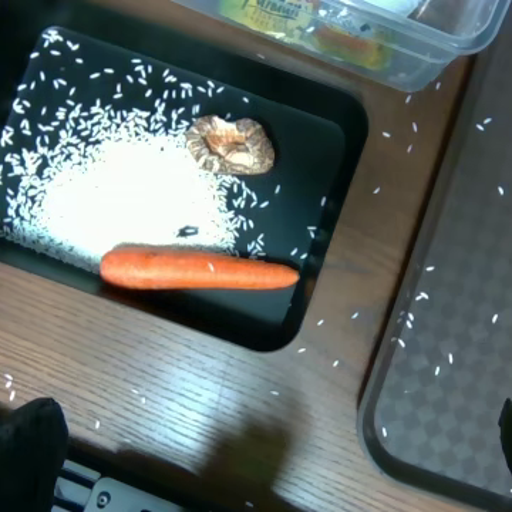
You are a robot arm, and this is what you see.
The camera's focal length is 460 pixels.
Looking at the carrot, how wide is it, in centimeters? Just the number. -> 2.5
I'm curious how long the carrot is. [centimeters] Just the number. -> 13.7
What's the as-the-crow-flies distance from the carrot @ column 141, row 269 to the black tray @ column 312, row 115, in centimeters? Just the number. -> 16.9
